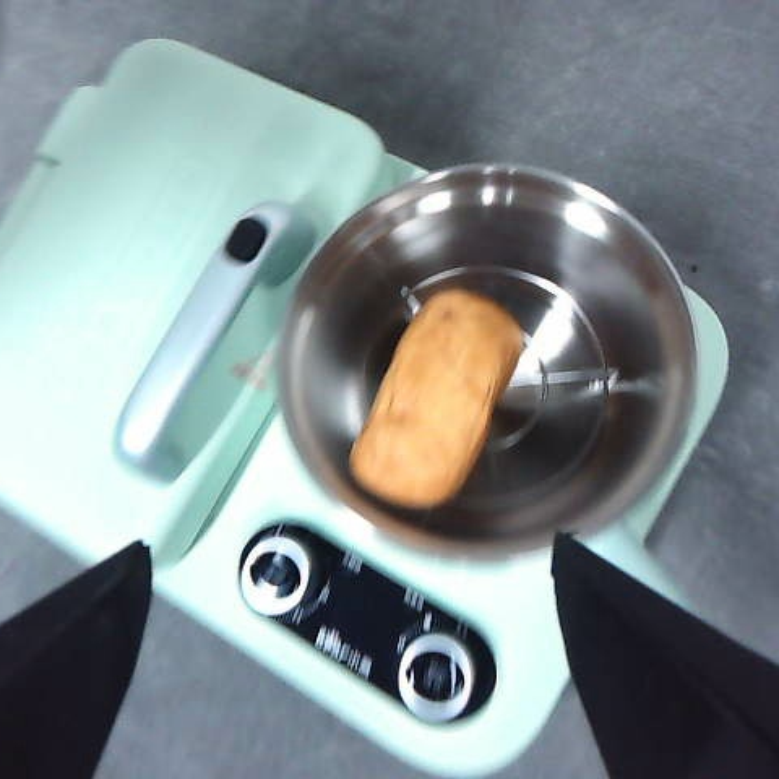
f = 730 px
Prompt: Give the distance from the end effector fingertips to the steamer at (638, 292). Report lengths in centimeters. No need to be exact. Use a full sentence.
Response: The distance from the fingertips to the steamer at (638, 292) is 18 centimetres.

